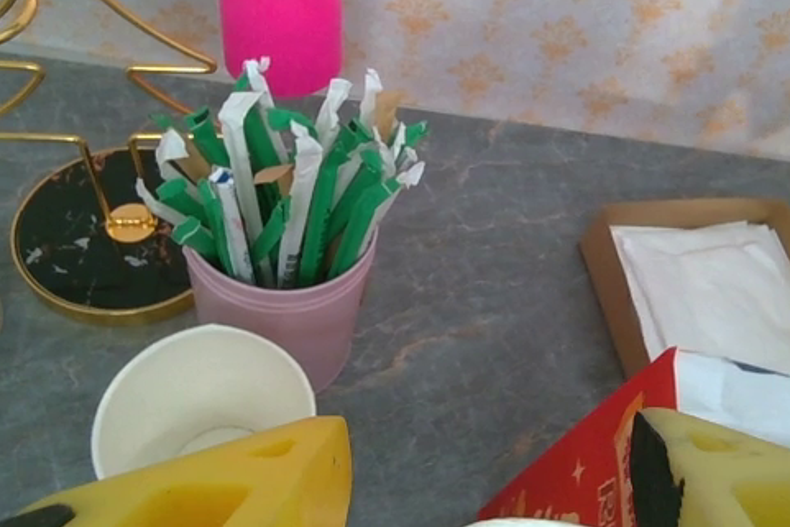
Check: the white paper cup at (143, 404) lies to the left of the end effector? Return JSON. Answer: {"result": true}
Still short of the white paper cup after the jaws advance 7 centimeters straight ahead? Return JSON. Answer: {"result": true}
